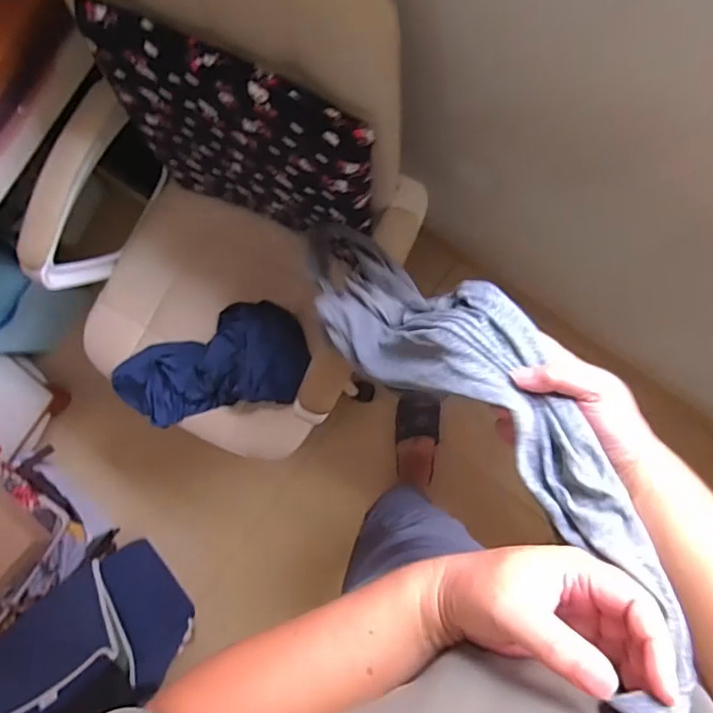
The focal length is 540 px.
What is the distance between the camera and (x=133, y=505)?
1567mm

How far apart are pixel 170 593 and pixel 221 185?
116.3 centimetres

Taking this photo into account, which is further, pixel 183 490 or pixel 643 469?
pixel 183 490

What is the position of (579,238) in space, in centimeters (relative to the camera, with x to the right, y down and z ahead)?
(53.8, -28.4, 128.7)

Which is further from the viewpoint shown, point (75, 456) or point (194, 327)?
point (75, 456)

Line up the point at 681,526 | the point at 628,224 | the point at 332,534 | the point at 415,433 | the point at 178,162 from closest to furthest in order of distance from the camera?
the point at 681,526 < the point at 178,162 < the point at 628,224 < the point at 415,433 < the point at 332,534

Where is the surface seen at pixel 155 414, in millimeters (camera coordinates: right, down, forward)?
(-374, 108, 1003)

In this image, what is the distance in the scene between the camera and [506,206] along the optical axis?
1.280 m

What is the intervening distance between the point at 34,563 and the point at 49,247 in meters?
0.874

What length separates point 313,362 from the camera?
797mm

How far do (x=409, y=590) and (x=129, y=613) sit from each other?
139.6 centimetres

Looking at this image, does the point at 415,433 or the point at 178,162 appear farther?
the point at 415,433

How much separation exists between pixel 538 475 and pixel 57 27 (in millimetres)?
1012

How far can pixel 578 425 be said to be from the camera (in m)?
0.377

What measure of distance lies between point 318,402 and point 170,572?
40.35 inches

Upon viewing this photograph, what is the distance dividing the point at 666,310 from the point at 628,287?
101 mm

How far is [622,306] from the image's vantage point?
1.374 metres

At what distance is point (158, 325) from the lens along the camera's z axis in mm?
1049

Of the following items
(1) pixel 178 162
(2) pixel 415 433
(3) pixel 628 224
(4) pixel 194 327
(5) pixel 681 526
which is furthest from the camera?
(2) pixel 415 433

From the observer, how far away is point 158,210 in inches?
42.26

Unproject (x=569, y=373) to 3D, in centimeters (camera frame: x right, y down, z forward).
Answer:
(16.6, 1.3, 41.7)

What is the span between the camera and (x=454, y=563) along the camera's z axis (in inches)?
13.96

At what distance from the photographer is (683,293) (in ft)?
4.043
